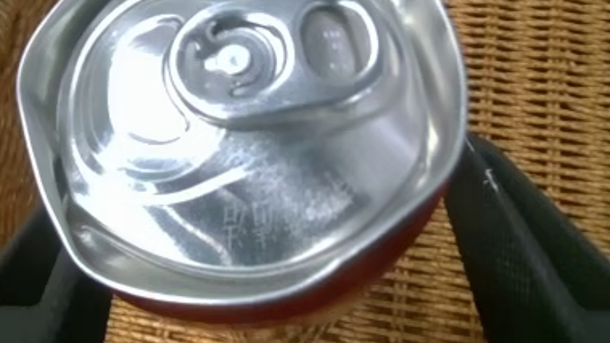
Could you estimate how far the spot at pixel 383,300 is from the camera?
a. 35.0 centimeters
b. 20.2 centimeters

b

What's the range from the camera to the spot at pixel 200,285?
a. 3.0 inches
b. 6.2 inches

a

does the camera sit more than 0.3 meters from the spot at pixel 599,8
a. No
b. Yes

a

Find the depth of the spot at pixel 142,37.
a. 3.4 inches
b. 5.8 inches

a

